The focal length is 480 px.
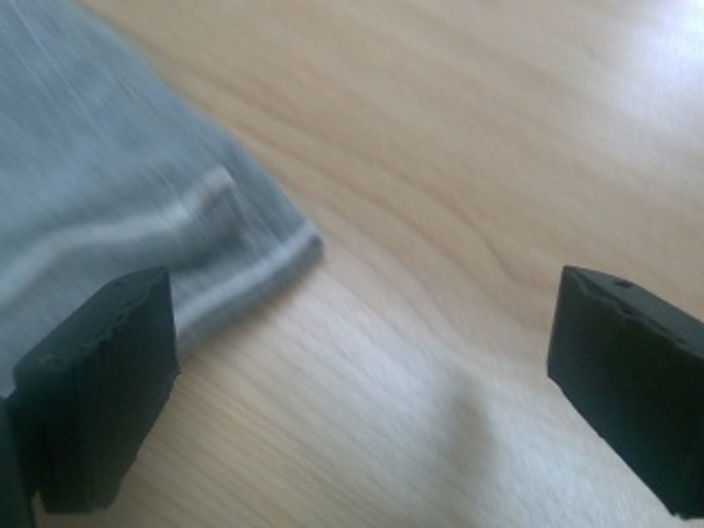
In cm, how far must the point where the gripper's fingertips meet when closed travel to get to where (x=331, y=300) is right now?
2.7

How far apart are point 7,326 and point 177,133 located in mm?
63

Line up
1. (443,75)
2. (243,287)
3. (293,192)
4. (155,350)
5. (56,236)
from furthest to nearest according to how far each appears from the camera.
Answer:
(443,75), (293,192), (243,287), (56,236), (155,350)

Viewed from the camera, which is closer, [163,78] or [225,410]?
[225,410]

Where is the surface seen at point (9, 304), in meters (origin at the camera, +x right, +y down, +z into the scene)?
(-0.064, 0.008, 0.085)

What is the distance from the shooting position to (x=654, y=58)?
19.5 centimetres

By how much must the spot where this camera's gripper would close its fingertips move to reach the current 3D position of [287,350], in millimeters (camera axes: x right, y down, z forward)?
(-19, 18, 19)

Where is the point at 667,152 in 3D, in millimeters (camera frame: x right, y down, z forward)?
(109, -39, 173)

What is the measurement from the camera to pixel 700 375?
6.6cm

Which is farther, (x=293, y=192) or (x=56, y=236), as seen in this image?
(x=293, y=192)

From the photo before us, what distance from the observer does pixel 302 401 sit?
126mm

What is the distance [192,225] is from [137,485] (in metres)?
0.07

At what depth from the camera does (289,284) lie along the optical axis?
0.460 feet

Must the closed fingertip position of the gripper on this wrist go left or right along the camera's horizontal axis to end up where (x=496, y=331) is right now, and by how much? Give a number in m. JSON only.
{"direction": "right", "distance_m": 0.039}

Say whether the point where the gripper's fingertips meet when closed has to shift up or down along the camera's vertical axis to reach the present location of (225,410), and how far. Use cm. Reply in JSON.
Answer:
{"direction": "down", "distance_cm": 3.2}

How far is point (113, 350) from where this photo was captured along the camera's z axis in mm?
67

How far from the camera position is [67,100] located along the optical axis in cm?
12.4

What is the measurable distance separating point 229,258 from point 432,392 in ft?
0.21

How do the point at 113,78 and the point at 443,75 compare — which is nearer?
the point at 113,78

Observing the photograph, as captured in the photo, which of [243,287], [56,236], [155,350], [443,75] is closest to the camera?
[155,350]

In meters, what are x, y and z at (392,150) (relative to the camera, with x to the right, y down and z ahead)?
(0.014, -0.039, 0.165)

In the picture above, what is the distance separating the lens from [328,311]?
5.41 inches

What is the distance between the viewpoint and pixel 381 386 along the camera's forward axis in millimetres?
129

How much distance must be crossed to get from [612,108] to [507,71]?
4.0 cm

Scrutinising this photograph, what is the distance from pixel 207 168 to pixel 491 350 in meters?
0.09

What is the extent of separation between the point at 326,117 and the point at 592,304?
115mm

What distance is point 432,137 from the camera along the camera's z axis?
6.65 inches
